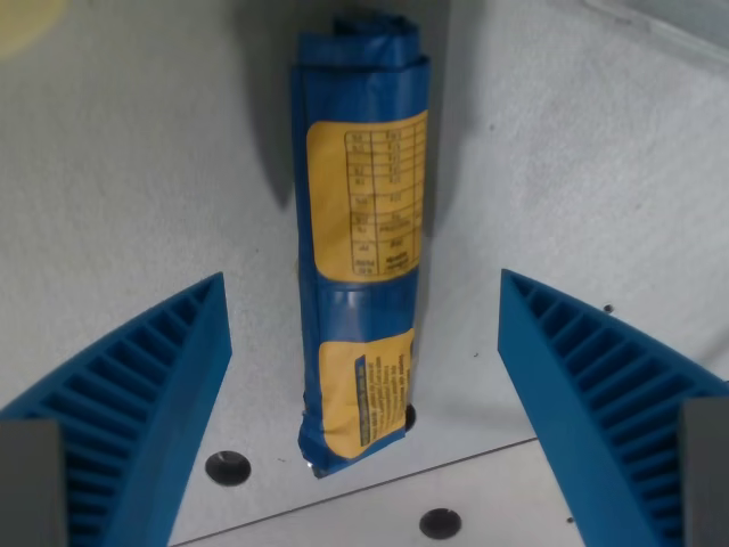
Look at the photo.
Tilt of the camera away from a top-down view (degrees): 28 degrees
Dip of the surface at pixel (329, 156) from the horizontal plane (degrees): 22 degrees
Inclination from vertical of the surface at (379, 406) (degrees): 68 degrees
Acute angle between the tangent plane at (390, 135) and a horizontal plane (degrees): 14 degrees
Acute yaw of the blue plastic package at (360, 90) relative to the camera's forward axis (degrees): 4 degrees
